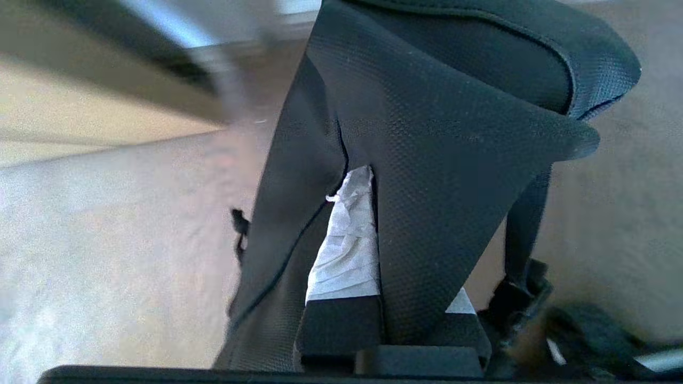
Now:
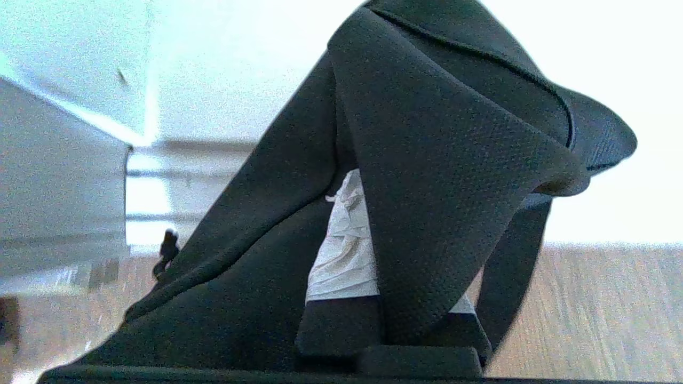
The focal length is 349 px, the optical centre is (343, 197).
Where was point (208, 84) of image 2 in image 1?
out of view
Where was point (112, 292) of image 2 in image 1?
[258, 70]
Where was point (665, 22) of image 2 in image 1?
out of view
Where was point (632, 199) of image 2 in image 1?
out of view
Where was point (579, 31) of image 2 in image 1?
out of view
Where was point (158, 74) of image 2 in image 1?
out of view
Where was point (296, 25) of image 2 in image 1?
out of view
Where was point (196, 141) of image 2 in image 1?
out of view
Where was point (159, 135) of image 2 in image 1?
out of view
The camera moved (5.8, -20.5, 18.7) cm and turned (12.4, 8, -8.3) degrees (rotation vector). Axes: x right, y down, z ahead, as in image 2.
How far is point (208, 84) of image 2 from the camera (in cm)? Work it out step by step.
In image 1: out of view, so can't triangulate
Depth ≈ 34.0 cm
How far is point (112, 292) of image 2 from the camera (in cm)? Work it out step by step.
In image 1: (258, 70)
Lens distortion: small
Without the rotation = (258, 70) rotated by (-12.4, -8, 8.3) degrees = (225, 133)
Parallax in y = 133 − 292 = -159 px
Pixels from centre = 133 − 197 = -64 px
Depth = (focal length × move down − pixels from centre × move ahead) ÷ parallax = (349 × (-20.5) − (-64) × 18.7) ÷ (-159) = (-7154.5 − (-1196.8)) ÷ (-159) = -5957.7 ÷ (-159) = 37.5 cm
